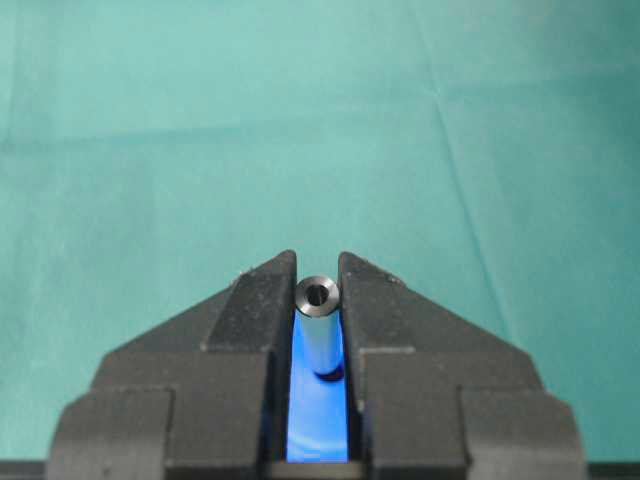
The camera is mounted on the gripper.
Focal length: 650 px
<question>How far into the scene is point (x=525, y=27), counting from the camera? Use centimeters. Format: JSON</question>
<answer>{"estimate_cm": 39.1}</answer>
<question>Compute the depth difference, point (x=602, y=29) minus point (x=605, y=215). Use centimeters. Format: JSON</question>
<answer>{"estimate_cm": 6.5}</answer>
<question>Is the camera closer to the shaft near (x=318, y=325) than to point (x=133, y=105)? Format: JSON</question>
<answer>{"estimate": true}</answer>
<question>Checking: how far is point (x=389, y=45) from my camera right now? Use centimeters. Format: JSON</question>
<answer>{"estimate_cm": 38.5}</answer>
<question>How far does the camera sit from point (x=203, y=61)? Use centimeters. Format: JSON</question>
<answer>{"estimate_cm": 38.1}</answer>
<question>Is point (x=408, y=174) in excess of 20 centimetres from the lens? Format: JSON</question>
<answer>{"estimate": true}</answer>
